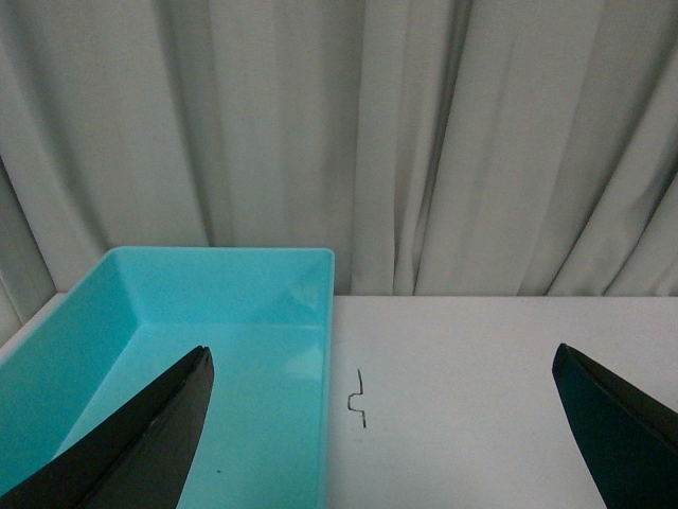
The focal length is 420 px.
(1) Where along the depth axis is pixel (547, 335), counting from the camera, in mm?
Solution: 491 millimetres or so.
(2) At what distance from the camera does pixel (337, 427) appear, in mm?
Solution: Around 381 millimetres.
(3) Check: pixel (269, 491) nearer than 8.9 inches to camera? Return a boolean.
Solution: false
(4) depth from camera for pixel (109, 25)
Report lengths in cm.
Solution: Roughly 36.6 centimetres.
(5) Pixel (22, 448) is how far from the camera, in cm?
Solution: Roughly 31.9 centimetres from the viewpoint.
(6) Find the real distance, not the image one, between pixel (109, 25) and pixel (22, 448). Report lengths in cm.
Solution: Roughly 35.3 centimetres in a straight line.
